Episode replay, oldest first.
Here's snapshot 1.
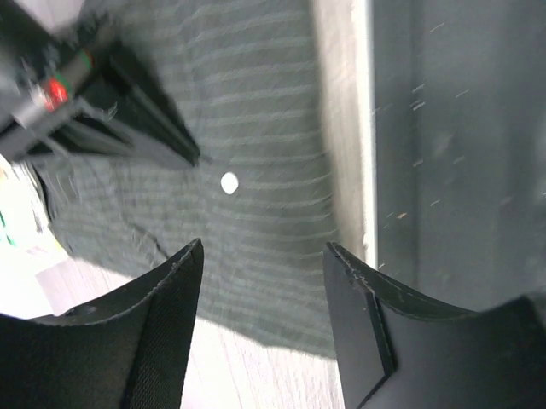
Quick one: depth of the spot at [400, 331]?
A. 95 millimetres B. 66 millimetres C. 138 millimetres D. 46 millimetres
B.
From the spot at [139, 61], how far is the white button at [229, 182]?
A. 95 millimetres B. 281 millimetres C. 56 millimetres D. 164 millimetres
A.
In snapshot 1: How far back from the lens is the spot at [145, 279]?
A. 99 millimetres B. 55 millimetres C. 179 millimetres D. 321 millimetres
A.
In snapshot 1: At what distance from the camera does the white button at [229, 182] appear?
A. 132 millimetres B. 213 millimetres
B.
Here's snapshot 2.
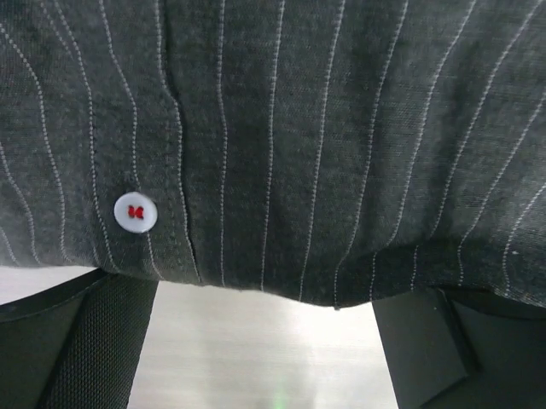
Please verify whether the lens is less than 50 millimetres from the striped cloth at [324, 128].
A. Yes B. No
B.
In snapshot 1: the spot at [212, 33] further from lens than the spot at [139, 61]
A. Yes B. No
B.
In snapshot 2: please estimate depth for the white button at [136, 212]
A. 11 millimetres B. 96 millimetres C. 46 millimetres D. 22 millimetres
B.
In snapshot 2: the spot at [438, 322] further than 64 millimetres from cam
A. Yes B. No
A.
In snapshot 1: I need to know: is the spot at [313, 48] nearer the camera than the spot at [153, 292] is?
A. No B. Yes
A.
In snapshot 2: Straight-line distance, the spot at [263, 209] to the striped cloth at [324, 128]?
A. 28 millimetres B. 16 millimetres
A.
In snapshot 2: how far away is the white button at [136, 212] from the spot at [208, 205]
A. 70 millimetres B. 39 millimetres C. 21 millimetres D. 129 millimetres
C.
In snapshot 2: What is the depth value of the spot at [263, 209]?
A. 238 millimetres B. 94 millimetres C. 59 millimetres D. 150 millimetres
B.
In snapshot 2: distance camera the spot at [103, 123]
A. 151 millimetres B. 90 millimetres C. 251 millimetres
B.
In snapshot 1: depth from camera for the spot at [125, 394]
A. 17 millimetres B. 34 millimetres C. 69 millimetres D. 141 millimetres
C.
